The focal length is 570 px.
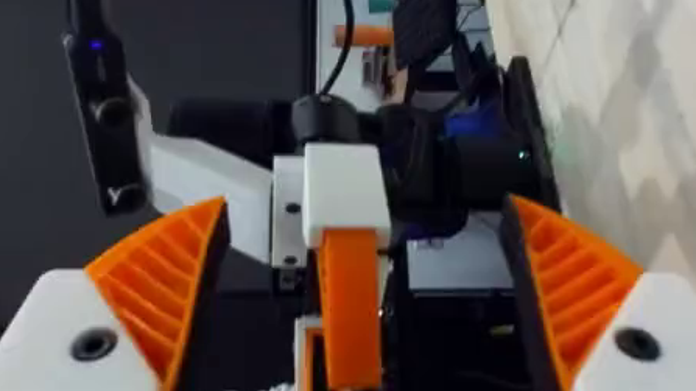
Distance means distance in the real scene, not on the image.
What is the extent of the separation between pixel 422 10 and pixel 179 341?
87.0 cm

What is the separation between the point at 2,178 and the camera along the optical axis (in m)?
2.29

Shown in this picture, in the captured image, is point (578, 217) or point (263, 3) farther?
point (263, 3)

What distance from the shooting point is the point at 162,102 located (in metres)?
2.46

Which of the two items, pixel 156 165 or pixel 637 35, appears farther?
pixel 156 165

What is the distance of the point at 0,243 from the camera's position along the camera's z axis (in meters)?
2.24

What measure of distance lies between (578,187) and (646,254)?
92mm

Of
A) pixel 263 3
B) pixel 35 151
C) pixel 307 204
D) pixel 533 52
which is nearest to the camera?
pixel 307 204

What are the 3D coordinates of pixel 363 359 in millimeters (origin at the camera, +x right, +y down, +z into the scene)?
(6, 63, 219)

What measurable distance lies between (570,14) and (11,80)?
99.87 inches

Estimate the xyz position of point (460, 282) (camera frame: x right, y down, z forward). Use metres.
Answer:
(0.409, 0.319, 2.083)

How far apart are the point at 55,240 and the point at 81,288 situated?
2387mm

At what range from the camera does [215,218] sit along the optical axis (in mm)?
163

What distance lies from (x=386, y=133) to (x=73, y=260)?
214.7cm

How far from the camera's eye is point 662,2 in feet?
0.94

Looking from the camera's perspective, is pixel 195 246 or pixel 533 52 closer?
pixel 195 246

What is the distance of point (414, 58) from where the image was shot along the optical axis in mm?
962

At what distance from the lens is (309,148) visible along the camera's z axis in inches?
9.89

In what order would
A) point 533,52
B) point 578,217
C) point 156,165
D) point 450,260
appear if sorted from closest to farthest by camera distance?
point 156,165 → point 578,217 → point 533,52 → point 450,260

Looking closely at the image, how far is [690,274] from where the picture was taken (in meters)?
0.27

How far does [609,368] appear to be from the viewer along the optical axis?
0.10 meters

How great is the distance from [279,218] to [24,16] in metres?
2.64

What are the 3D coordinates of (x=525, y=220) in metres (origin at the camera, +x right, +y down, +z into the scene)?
(0.048, 0.007, 0.154)
